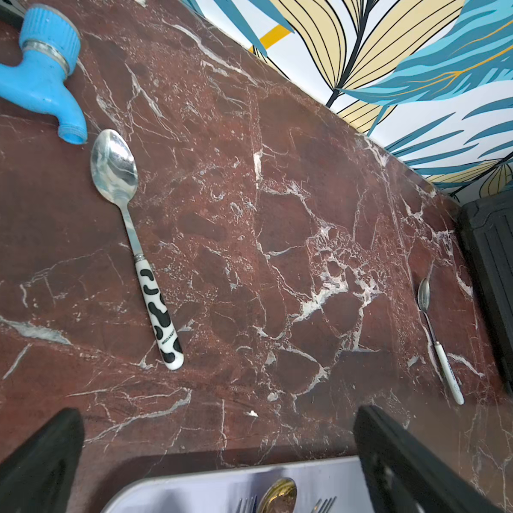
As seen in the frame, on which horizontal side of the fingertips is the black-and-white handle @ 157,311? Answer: left
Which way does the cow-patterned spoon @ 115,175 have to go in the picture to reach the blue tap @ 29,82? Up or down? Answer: up
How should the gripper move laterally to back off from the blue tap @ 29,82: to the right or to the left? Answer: right
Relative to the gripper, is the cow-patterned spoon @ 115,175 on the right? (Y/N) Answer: N
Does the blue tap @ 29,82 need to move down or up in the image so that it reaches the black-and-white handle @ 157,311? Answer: down
